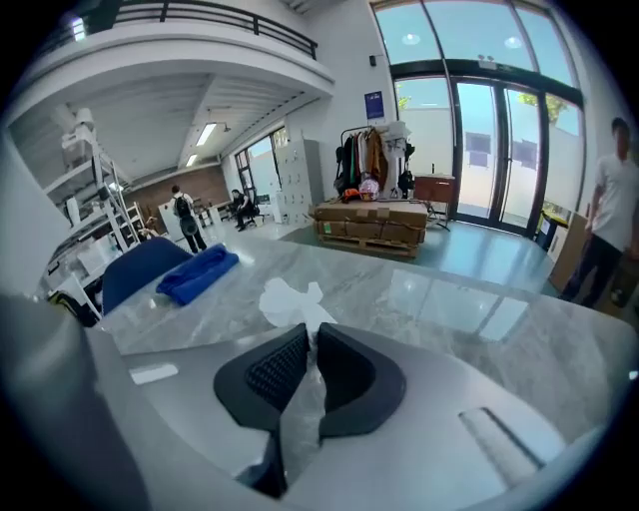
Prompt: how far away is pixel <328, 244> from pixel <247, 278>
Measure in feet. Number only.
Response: 5.6

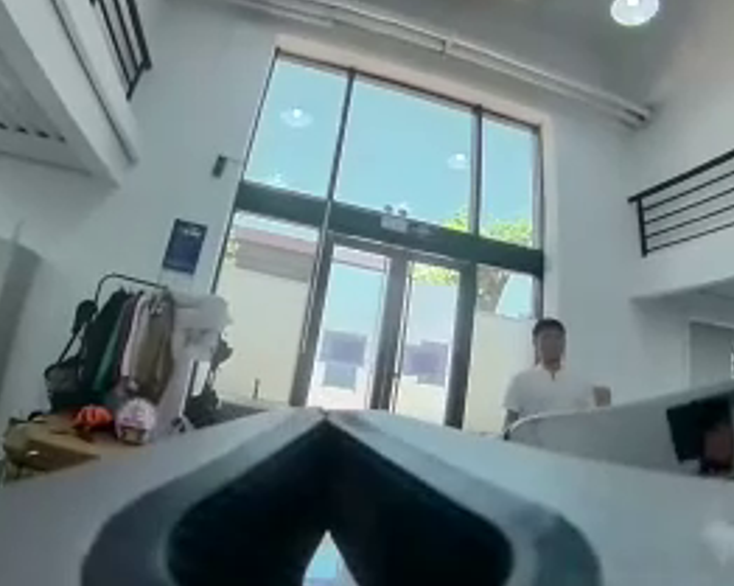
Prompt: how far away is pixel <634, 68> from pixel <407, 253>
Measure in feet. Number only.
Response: 13.5

